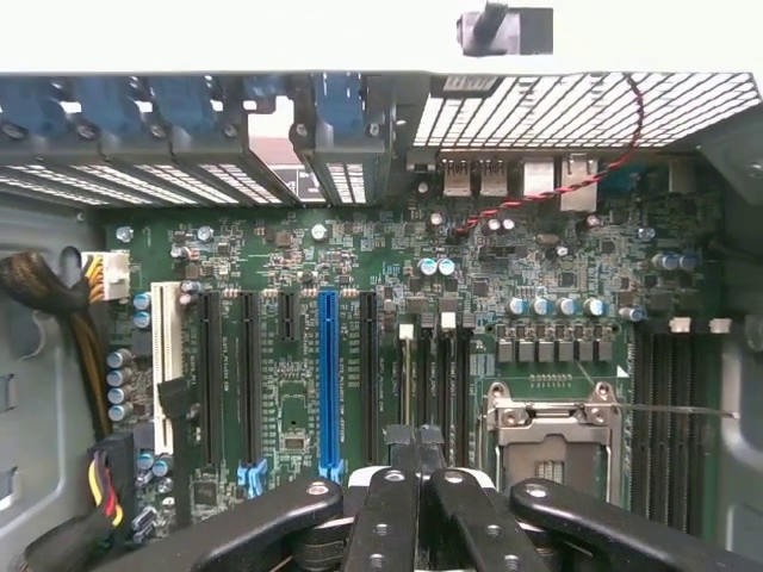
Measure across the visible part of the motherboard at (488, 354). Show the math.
Physical span ≈ 31.3 cm
Edge pixels: (110, 372), (702, 345)
Span in pixels = √((702 − 110)² + (372 − 345)²) = 593 px
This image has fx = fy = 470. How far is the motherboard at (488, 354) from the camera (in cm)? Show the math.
Depth = focal length × physical span / span in pixels = 470 × 31.3 / 593 = 24.8 cm
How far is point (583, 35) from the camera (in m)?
0.095
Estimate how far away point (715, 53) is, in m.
0.095
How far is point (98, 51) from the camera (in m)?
0.093
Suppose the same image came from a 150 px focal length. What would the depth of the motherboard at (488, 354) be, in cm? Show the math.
Depth = focal length × physical span / span in pixels = 150 × 31.3 / 593 = 7.9 cm
